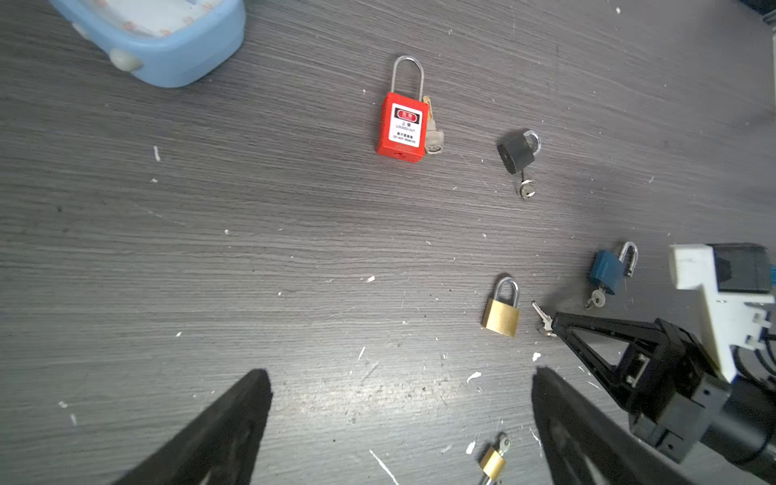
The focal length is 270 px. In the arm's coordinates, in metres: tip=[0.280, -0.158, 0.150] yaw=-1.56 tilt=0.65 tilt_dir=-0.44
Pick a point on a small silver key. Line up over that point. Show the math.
Small silver key: pixel (547, 323)
Spot straight below the gripper: (342, 316)
Gap right in the picture ≈ 0.216 m
Gap up in the picture ≈ -0.021 m
Picture right, in the arm's axes = (cos(yaw), sin(yaw)) = (cos(-1.56), sin(-1.56)) = (0.011, -1.000)
Picture up, in the arm's axes = (-sin(yaw), cos(yaw)) = (1.000, 0.011)
Move = gap right · picture right + gap up · picture up = 0.216 · (0.011, -1.000) + (-0.021) · (1.000, 0.011) = (-0.019, -0.216) m
New position = tip + move = (0.280, -0.158) + (-0.019, -0.216) = (0.261, -0.374) m
Distance to move = √((-0.019)² + (-0.216)²) = 0.217 m
Lined up before moving (within 0.02 m)? 0.217 ≥ 0.02, so no
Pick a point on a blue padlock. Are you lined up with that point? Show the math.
Blue padlock: pixel (608, 271)
Spot straight below the gripper: (342, 316)
Gap right in the picture ≈ 0.290 m
Gap up in the picture ≈ 0.030 m
Picture right, in the arm's axes = (cos(yaw), sin(yaw)) = (cos(-1.56), sin(-1.56)) = (0.011, -1.000)
Picture up, in the arm's axes = (-sin(yaw), cos(yaw)) = (1.000, 0.011)
Move = gap right · picture right + gap up · picture up = 0.290 · (0.011, -1.000) + 0.030 · (1.000, 0.011) = (0.033, -0.290) m
New position = tip + move = (0.280, -0.158) + (0.033, -0.290) = (0.313, -0.448) m
Distance to move = √(0.033² + (-0.290)²) = 0.292 m
Lined up (within 0.02 m)? 0.292 ≥ 0.02, so no
